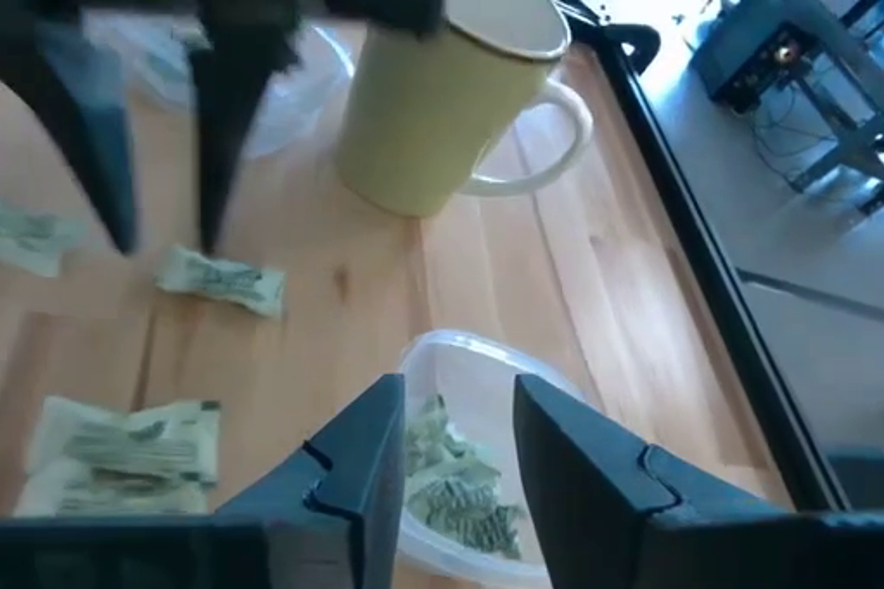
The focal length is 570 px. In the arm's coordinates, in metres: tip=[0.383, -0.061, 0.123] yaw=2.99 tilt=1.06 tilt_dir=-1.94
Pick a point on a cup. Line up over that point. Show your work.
Cup: pixel (447, 85)
Going straight down, the gripper lands at: (319, 565)
Gap right in the picture ≈ 0.018 m
Gap up in the picture ≈ 0.188 m
Picture right, in the arm's axes = (cos(yaw), sin(yaw)) = (cos(2.99), sin(2.99)) = (-0.989, 0.151)
Picture up, in the arm's axes = (-sin(yaw), cos(yaw)) = (-0.151, -0.989)
Move = gap right × picture right + gap up × picture up = 0.018 × (-0.989, 0.151) + 0.188 × (-0.151, -0.989) = (-0.046, -0.183) m
Target = tip + move = (0.383, -0.061) + (-0.046, -0.183) = (0.337, -0.244) m
Length of the move = √((-0.046)² + (-0.183)²) = 0.189 m
Lined up before the move (within 0.02 m)? 0.189 ≥ 0.02, so no
